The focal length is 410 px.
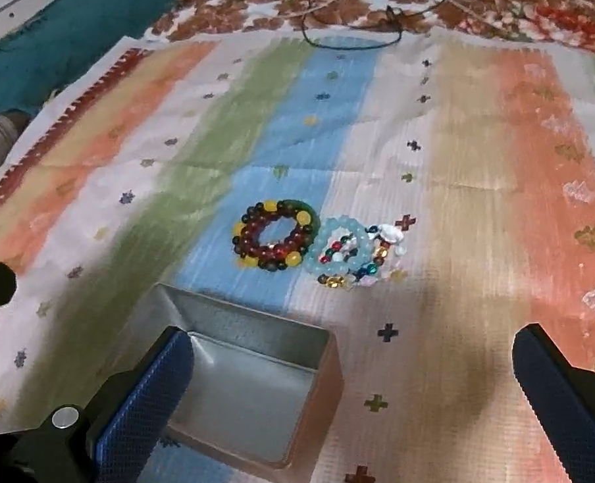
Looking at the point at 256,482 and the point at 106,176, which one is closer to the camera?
the point at 256,482

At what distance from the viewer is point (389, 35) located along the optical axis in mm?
668

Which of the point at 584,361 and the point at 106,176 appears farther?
the point at 106,176

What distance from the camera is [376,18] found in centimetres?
72.1

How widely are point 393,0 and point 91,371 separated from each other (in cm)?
85.8

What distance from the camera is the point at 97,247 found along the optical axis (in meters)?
0.418

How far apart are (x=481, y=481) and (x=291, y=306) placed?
201 mm

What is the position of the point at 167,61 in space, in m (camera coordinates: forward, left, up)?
(0.747, 0.279, 0.362)

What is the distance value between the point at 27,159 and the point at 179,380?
2.286ft

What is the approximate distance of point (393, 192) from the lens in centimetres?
39.4

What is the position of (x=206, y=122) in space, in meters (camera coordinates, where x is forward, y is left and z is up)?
(0.551, 0.132, 0.166)

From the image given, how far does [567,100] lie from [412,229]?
360mm

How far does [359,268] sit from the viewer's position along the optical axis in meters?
0.342

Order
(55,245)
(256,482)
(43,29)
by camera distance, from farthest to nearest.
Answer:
(43,29)
(55,245)
(256,482)

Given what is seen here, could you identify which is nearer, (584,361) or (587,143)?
(584,361)

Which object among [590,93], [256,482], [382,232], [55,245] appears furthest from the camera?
[590,93]

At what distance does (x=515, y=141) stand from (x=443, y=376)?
307 millimetres

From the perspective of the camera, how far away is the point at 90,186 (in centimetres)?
49.9

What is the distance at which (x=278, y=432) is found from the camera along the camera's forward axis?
0.853ft

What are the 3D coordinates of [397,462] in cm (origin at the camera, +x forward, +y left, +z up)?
(22.9, -6.0, -14.4)

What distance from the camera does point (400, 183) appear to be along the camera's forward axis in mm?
401

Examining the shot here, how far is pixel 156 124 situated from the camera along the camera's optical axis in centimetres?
57.8

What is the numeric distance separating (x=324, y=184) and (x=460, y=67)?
329 mm
